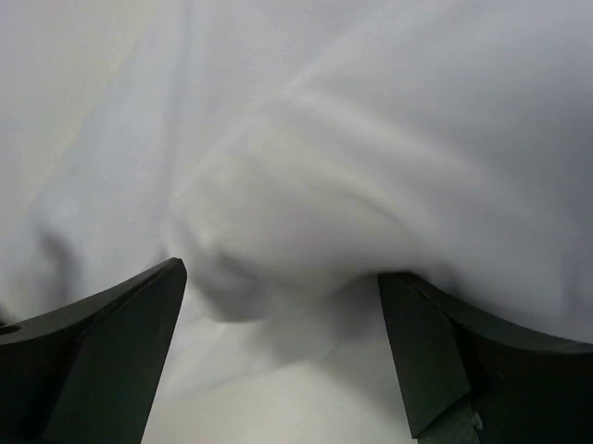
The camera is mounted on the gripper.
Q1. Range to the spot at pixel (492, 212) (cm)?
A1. 12.5cm

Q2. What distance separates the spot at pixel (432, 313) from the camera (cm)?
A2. 9.4cm

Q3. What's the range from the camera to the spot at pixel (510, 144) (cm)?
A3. 11.7cm

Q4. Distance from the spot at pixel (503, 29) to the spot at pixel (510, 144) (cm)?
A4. 3.6cm

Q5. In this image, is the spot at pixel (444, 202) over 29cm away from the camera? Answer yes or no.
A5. no

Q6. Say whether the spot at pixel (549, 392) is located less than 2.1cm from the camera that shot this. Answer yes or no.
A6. no

